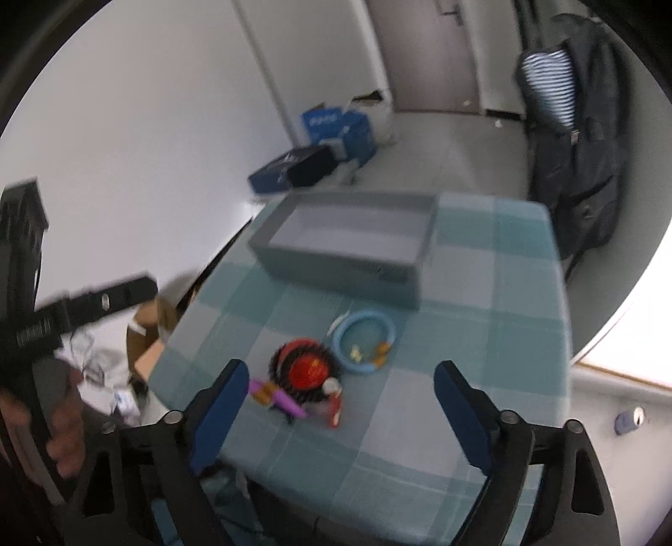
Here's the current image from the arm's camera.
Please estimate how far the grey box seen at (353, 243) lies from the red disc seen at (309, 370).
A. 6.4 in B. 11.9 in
A
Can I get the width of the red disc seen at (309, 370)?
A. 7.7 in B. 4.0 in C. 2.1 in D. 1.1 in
D
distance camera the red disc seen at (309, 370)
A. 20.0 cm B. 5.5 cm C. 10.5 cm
A
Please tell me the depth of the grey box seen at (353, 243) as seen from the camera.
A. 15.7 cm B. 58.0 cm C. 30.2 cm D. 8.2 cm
C
